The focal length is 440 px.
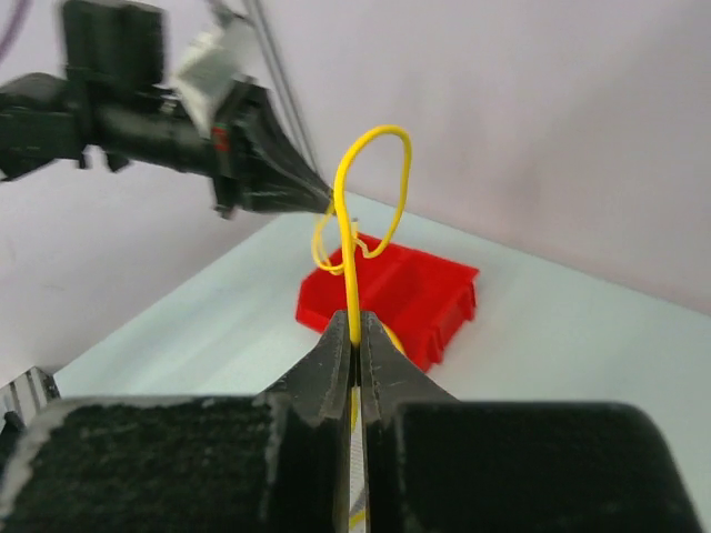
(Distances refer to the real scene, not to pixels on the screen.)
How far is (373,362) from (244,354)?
663 millimetres

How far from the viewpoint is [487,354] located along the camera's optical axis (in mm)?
600

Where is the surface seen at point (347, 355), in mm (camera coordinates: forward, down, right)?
(101, 20, -3)

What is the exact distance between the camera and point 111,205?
2.730ft

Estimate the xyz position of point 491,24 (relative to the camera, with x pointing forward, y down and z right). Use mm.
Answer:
(549, -312, 167)

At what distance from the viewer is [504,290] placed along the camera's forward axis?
2.225 feet

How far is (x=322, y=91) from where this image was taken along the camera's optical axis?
0.885 meters

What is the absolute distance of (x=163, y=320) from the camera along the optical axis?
0.843m

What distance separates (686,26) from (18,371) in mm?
1138

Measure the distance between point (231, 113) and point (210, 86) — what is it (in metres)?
0.027

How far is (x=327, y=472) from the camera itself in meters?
0.052

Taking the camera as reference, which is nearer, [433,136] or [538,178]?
[538,178]

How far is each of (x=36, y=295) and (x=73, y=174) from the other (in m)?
0.239

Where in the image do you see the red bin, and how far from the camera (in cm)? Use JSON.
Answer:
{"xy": [428, 293], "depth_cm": 69.9}

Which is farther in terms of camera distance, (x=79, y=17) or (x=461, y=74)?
(x=461, y=74)

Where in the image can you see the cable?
(353, 289)

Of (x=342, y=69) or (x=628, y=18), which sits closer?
(x=628, y=18)

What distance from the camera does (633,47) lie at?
0.452 metres

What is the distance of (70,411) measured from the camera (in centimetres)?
3.4
